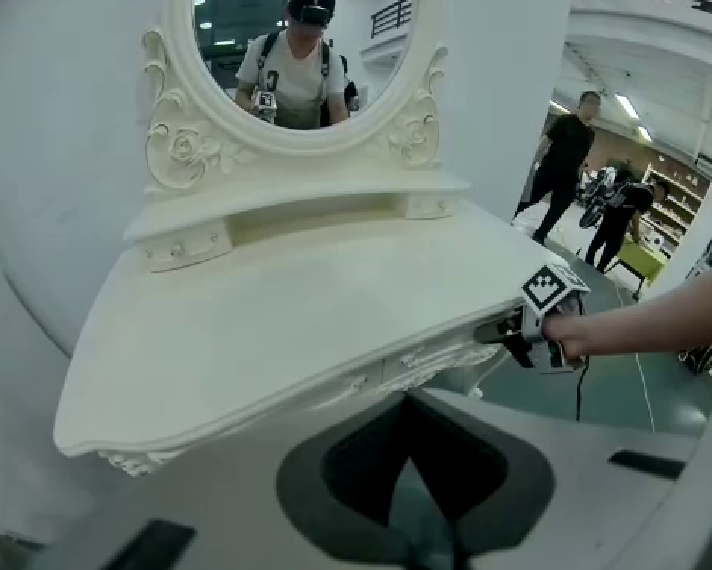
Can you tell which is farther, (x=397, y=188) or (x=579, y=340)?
(x=397, y=188)

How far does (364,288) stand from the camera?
1.155ft

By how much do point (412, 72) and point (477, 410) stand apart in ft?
2.059

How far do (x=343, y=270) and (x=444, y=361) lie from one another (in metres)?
0.250

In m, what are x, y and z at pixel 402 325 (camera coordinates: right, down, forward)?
(0.060, 0.054, 0.296)

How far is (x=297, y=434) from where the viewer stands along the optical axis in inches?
2.85

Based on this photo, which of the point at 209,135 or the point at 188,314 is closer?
the point at 188,314

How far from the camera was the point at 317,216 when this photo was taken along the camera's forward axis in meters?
0.543

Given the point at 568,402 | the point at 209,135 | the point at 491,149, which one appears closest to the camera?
the point at 209,135

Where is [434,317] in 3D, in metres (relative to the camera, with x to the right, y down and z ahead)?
(0.107, 0.046, 0.303)

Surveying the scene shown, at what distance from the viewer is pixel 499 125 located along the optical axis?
562mm

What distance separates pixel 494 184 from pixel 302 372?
2.923 ft

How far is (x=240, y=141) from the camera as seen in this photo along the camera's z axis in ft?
1.300

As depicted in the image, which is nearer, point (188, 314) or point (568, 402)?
point (188, 314)

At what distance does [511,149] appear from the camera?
2.108 ft

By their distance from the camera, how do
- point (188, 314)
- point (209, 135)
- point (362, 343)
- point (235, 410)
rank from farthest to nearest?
point (209, 135) → point (188, 314) → point (362, 343) → point (235, 410)

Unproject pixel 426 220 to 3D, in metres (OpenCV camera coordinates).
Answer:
(0.170, -0.160, 0.533)

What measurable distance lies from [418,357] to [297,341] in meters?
0.227

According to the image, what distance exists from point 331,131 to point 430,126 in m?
0.261

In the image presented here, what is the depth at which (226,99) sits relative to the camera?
336 millimetres

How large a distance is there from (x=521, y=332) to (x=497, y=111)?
27.62 inches

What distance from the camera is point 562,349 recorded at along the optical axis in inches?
9.43

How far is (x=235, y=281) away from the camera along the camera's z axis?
370 millimetres
